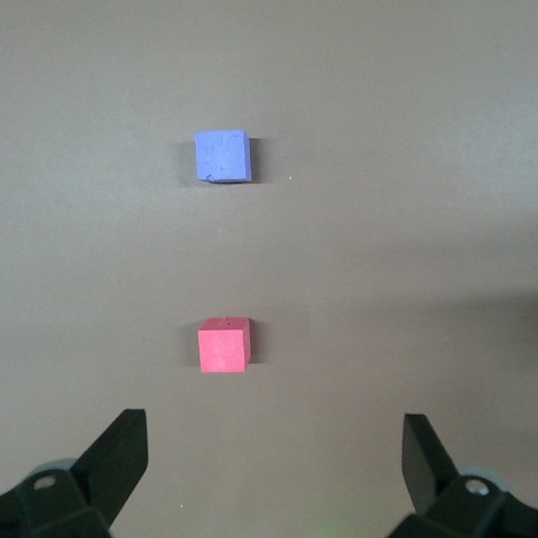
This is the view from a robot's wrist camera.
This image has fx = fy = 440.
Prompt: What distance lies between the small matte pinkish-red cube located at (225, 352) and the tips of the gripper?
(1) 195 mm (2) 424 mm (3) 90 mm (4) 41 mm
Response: 2

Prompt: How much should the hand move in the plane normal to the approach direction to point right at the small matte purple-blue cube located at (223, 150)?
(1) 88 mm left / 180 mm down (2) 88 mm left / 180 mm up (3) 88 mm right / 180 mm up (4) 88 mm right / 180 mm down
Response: 2

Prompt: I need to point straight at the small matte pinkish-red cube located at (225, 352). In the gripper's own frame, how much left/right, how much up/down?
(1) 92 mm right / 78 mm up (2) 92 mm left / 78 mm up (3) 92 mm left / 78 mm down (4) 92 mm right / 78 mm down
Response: 3

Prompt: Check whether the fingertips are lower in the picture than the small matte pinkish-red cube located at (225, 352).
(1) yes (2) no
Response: 1

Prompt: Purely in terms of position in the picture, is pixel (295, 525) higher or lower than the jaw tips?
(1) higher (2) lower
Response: 2

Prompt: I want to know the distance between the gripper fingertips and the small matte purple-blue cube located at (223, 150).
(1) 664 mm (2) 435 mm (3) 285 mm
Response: 2

